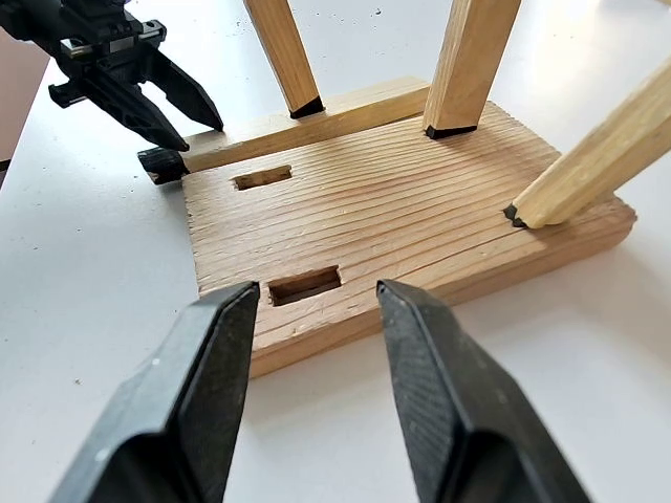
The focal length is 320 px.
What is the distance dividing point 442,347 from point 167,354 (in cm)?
5.5

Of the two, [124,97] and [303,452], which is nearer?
[303,452]

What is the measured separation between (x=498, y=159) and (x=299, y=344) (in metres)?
0.164

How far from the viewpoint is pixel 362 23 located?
0.386m

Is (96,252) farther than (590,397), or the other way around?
(96,252)

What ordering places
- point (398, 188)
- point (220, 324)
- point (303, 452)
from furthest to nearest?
point (398, 188) > point (303, 452) > point (220, 324)

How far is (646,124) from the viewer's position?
11.1 cm

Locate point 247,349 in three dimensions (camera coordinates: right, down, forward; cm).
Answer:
(-2.3, 2.2, 8.9)

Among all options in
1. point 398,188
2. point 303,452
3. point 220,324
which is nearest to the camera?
point 220,324

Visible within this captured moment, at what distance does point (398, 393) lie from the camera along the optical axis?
0.082 metres

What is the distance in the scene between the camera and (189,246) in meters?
0.198

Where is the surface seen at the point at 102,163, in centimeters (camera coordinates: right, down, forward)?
(-18.1, -8.4, 25.3)

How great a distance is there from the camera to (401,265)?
15.5cm

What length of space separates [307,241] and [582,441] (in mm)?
149

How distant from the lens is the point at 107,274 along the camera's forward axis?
7.45 inches

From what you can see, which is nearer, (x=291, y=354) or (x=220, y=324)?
(x=220, y=324)

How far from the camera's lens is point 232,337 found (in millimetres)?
77

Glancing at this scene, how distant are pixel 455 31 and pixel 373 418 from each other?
20.5 centimetres

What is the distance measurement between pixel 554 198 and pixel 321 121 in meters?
0.166

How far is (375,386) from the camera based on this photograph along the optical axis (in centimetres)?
14.5

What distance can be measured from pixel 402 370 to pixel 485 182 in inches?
5.85

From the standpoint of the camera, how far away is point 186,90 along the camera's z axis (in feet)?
0.807

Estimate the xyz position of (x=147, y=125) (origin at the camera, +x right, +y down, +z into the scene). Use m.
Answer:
(-0.121, -0.096, 0.210)
